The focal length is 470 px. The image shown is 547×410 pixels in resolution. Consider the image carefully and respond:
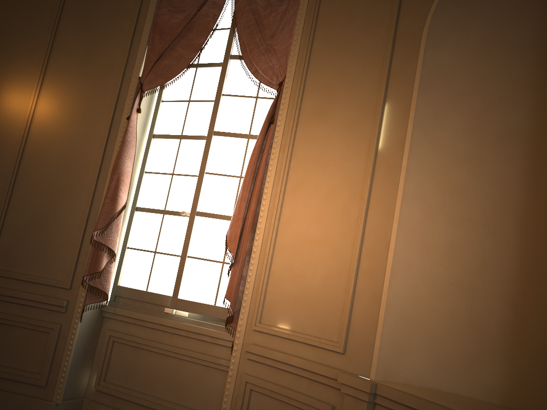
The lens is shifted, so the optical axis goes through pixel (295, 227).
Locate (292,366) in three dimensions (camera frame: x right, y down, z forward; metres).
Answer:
(-0.01, 0.77, 2.62)

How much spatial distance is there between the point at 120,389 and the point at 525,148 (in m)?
3.13

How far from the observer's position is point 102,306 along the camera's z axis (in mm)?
3697

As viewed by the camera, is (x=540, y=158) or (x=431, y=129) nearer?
(x=540, y=158)

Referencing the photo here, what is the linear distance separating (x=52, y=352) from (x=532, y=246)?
3224mm

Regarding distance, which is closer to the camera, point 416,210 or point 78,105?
point 416,210

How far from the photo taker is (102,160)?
3.67 metres

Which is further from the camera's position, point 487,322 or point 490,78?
point 490,78

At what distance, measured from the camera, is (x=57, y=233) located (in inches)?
142

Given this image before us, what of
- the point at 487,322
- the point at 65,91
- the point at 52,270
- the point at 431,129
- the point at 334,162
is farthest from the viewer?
the point at 65,91

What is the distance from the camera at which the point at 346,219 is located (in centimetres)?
263

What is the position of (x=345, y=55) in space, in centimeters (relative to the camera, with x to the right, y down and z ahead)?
(31, -106, 294)

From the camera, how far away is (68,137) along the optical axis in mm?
3743

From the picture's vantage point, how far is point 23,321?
3496 millimetres

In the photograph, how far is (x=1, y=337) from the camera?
352cm

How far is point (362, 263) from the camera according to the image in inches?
97.2

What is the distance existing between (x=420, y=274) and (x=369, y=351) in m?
0.46

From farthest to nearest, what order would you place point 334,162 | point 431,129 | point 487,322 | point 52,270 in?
point 52,270, point 334,162, point 431,129, point 487,322

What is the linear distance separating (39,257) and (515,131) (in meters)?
3.37

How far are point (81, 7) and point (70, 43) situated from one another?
0.33 m

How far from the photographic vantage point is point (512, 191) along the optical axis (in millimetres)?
2357

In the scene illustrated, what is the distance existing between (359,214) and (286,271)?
603 mm

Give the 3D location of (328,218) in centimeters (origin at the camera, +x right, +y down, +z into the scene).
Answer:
(19, -5, 272)
